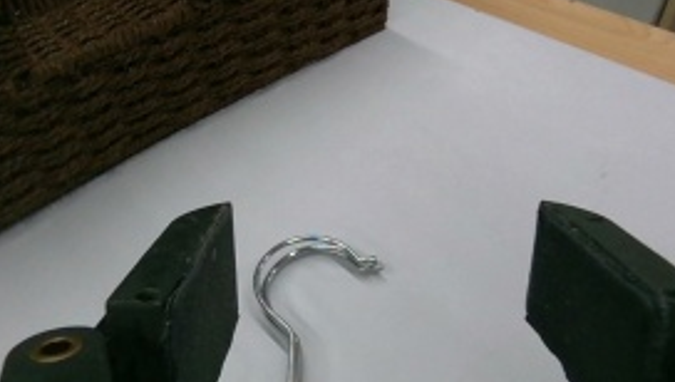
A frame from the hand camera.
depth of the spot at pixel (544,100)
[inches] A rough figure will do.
12in
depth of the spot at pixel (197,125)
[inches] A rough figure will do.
13in
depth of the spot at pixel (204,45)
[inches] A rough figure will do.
11in
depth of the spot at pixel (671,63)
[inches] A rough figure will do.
14in
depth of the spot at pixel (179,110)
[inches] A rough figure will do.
12in
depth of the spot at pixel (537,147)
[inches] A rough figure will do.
11in
